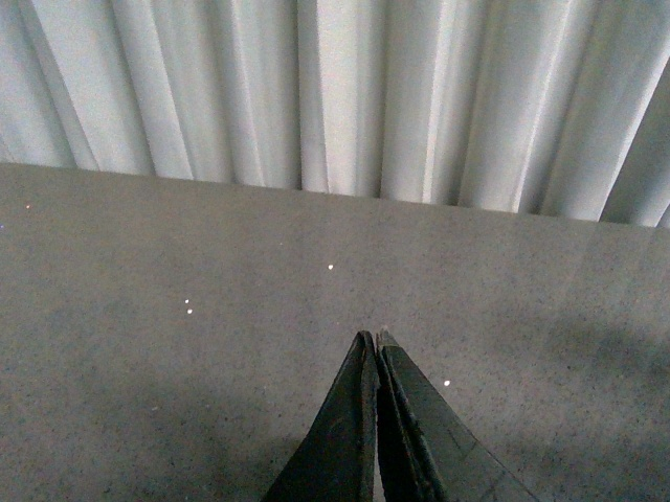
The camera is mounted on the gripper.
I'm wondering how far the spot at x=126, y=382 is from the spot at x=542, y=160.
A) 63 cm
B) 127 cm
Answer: A) 63 cm
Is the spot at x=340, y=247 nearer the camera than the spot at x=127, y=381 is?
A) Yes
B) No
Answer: B) No
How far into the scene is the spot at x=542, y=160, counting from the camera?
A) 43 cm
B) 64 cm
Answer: B) 64 cm
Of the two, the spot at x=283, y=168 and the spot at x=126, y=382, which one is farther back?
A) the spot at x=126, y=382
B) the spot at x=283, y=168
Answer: B) the spot at x=283, y=168
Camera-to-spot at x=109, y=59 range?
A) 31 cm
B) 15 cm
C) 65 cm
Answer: C) 65 cm
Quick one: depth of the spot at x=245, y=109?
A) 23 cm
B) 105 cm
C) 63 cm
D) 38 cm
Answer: C) 63 cm
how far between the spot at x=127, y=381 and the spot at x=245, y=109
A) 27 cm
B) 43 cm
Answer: B) 43 cm
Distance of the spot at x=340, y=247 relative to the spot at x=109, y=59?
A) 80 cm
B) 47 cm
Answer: B) 47 cm
